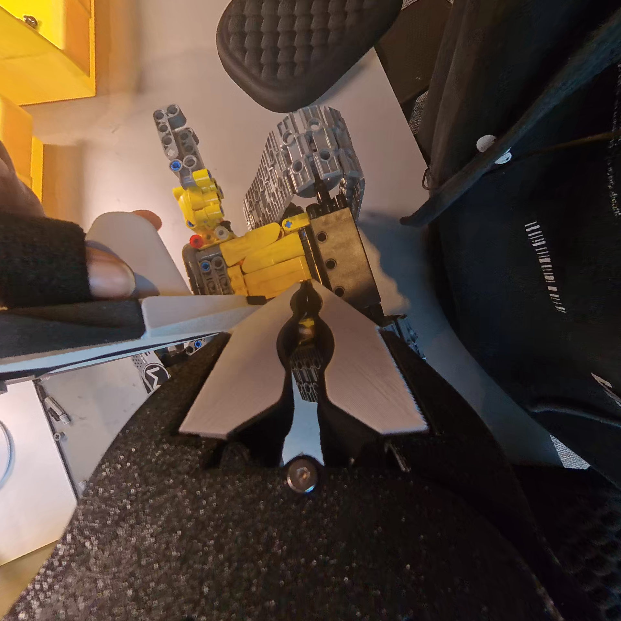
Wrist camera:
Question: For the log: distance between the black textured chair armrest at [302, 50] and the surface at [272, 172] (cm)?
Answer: 18.7

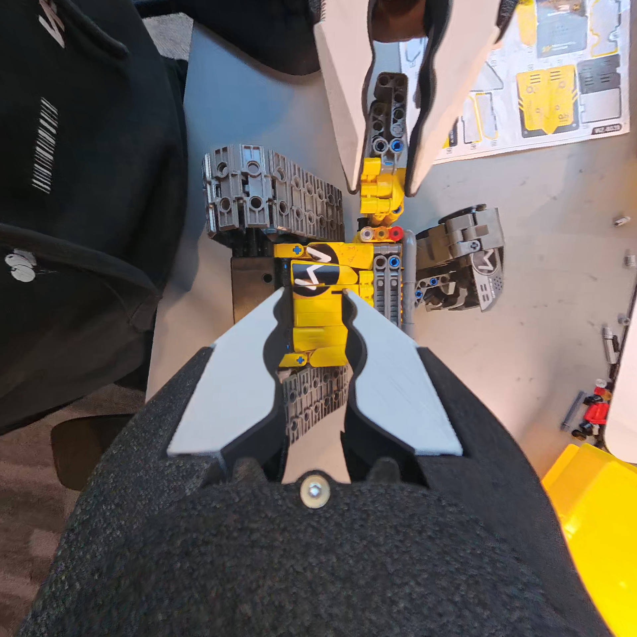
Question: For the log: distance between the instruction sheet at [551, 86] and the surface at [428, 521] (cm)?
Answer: 35.3

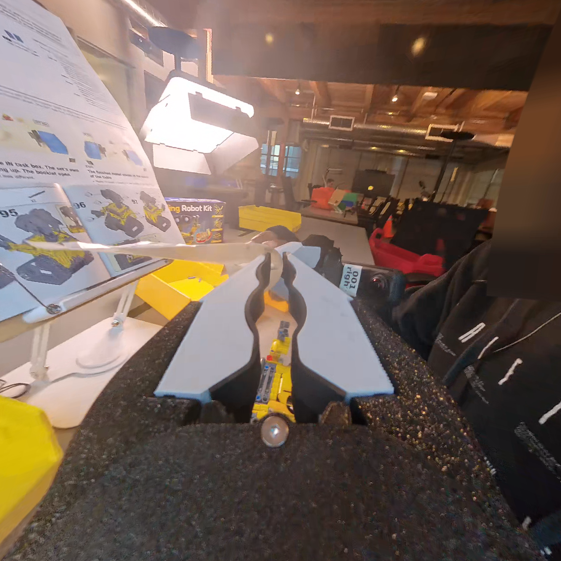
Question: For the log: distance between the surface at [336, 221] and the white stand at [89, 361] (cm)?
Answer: 277.5

